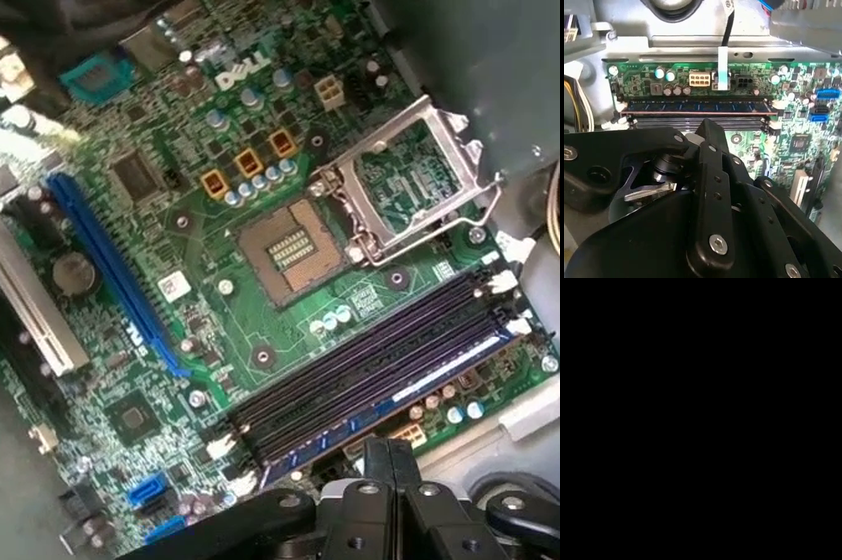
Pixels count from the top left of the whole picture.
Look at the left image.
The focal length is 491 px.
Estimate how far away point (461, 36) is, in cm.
17.3
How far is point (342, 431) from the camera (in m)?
0.216
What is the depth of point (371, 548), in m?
0.087
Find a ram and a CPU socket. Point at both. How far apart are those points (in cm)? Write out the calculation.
Ram: at (378, 397), depth ~ 23.2 cm
CPU socket: at (291, 248), depth ~ 23.5 cm
Gap in the image plane ~ 8.2 cm
Depth gap = 23.5 - 23.2 = 0.3 cm
Straight-line distance = sqrt(gap in the image plane**2 + depth gap**2) = sqrt(8.2**2 + 0.3**2) = 8.2 cm
